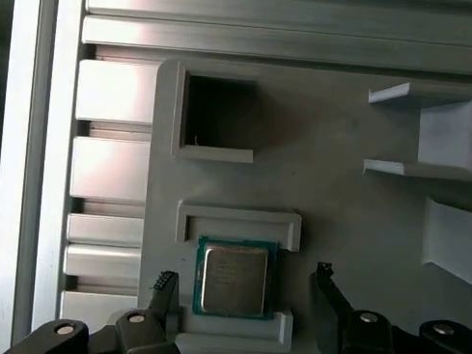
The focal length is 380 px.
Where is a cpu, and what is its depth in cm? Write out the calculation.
Location: (233, 279)
Edge pixels: (195, 274), (273, 281)
Size in the image = sqrt((273 - 195)**2 + (281 - 274)**2) = 78 px
Actual size ~ 3.6 cm
Depth = focal length * actual size / size in the image = 380 * 3.6 / 78 = 17.5 cm
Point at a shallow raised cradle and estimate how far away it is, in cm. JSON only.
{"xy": [240, 222], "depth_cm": 18.1}
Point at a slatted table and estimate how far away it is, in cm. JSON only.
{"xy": [115, 171], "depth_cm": 19.6}
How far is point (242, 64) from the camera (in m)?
0.194
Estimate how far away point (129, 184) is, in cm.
19.6
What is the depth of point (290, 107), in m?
0.192
